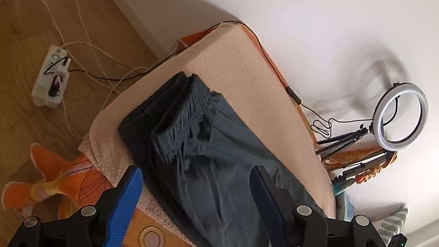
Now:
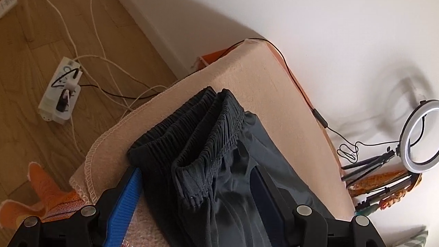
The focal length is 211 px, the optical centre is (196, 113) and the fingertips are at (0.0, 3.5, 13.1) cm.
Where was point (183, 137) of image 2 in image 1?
[159, 113]
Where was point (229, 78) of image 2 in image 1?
[201, 62]
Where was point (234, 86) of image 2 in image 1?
[206, 68]
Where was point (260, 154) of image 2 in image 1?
[224, 125]
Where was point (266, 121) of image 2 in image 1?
[234, 98]
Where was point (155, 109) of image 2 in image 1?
[138, 92]
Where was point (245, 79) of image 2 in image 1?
[217, 62]
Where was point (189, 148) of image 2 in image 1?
[163, 120]
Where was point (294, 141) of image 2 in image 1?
[264, 116]
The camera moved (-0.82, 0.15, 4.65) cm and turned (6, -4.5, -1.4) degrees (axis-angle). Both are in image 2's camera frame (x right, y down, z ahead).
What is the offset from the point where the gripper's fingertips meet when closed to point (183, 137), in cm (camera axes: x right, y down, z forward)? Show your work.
In image 1: (159, 113)
Lens distortion: small
With the camera's turn undone = (159, 113) rotated by (-6, 4.5, 1.4) degrees = (175, 134)
Parallax in x = 175 − 183 = -8 px, too small to triangulate
Depth ≈ 13.8 cm
Right of the camera = (x − centre x) × depth ÷ focal length = (183 − 196) × 13.8 ÷ 211 = -0.9 cm
Down from the camera = (y − centre y) × depth ÷ focal length = (137 − 113) × 13.8 ÷ 211 = 1.6 cm
From the fingertips = (right, down, depth) − fingertips = (-0.9, 1.6, 13.8) − (0.0, 3.5, 13.1) = (-0.9, -1.9, 0.7) cm
Is that point where the fingertips would close? maybe
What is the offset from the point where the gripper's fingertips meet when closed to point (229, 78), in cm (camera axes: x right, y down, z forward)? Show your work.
In image 1: (201, 62)
Lens distortion: too large to triangulate
Depth ≈ 25.8 cm
Right of the camera ≈ 4.2 cm
Down from the camera ≈ -4.4 cm
From the fingertips = (right, down, depth) − fingertips = (4.2, -4.4, 25.8) − (0.0, 3.5, 13.1) = (4.2, -7.9, 12.7) cm
Is that point where the fingertips would close? no
